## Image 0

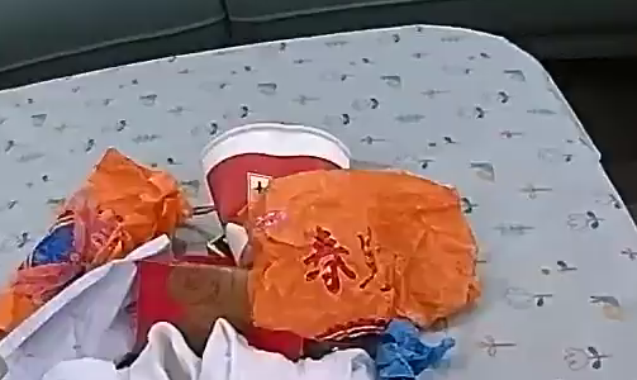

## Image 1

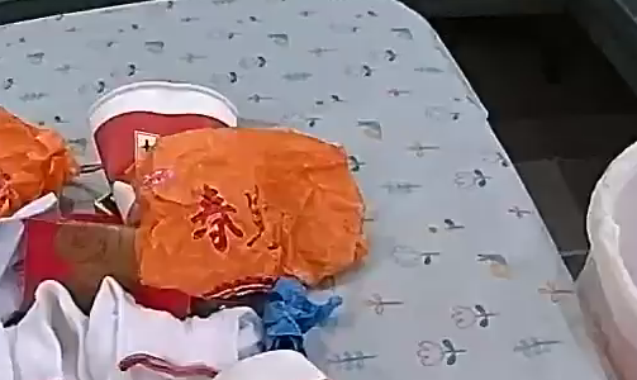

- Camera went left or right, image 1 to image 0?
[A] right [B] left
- B
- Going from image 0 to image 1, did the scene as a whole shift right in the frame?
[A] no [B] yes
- A
